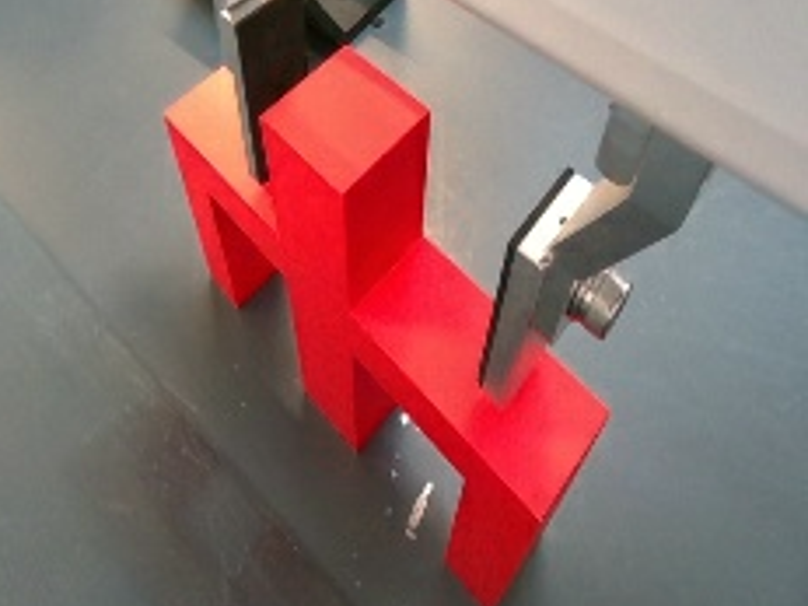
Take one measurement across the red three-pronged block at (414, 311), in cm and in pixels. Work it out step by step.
True size ≈ 15.3 cm
Edges: (220, 72), (562, 493)
Size in pixels = √((562 − 220)² + (493 − 72)²) = 542 px
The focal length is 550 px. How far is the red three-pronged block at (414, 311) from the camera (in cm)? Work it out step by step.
Distance = focal length × true size ÷ size in pixels = 550 × 15.3 ÷ 542 = 15.5 cm
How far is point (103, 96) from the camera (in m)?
0.30
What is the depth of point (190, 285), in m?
0.24
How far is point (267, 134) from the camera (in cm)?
13.5
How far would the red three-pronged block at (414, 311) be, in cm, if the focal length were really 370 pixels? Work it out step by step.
Distance = focal length × true size ÷ size in pixels = 370 × 15.3 ÷ 542 = 10.4 cm
